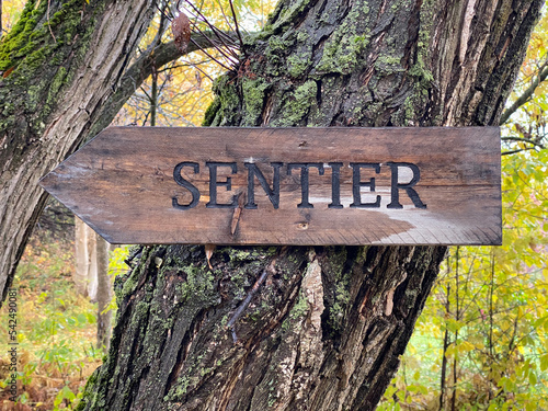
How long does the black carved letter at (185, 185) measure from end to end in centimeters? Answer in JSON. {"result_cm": 6.0}
